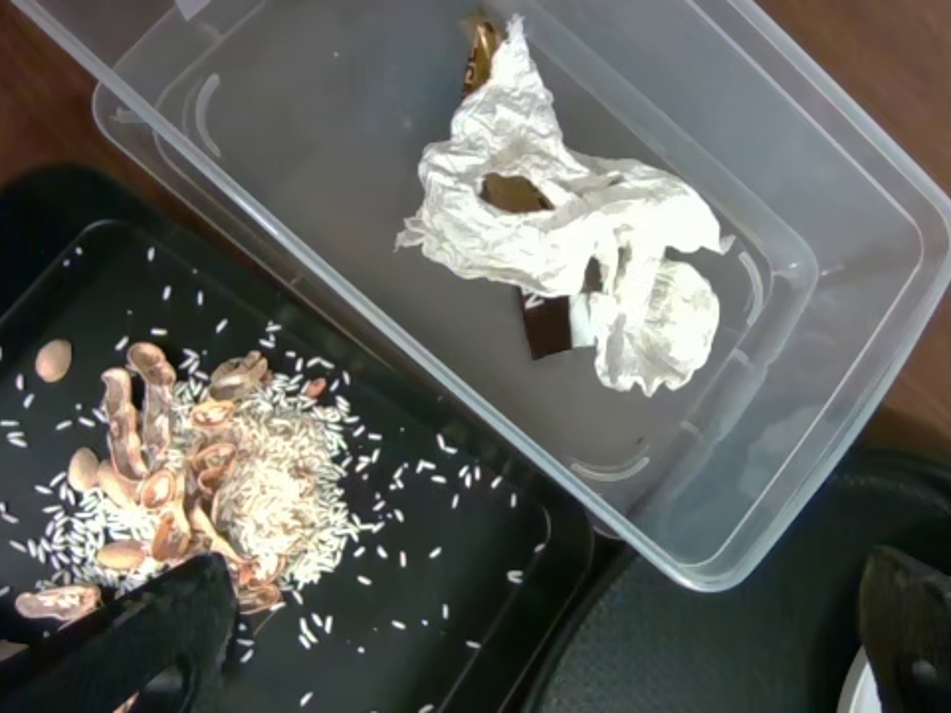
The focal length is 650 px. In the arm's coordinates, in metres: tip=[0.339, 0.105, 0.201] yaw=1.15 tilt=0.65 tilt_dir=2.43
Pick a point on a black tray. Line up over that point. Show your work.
Black tray: pixel (46, 276)
Where the gripper would land: (454, 500)
Offset right in the picture ≈ -0.177 m
Offset up in the picture ≈ 0.095 m
Picture right, in the arm's axes = (cos(yaw), sin(yaw)) = (cos(1.15), sin(1.15)) = (0.408, 0.913)
Picture up, in the arm's axes = (-sin(yaw), cos(yaw)) = (-0.913, 0.408)
Move = offset right × picture right + offset up × picture up = -0.177 × (0.408, 0.913) + 0.095 × (-0.913, 0.408) = (-0.159, -0.123) m
Target = tip + move = (0.339, 0.105) + (-0.159, -0.123) = (0.180, -0.018) m
Length of the move = √((-0.159)² + (-0.123)²) = 0.201 m
Lined up already (within 0.02 m)? 0.201 ≥ 0.02, so no
